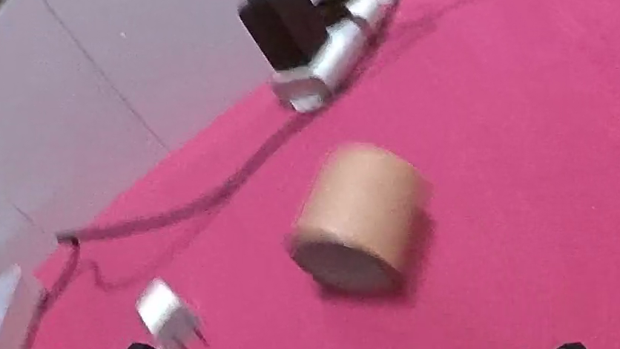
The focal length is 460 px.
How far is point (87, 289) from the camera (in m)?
0.351
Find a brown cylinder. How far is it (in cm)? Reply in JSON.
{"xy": [354, 231], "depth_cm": 17.7}
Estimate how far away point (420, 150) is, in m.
0.257
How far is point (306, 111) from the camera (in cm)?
35.7
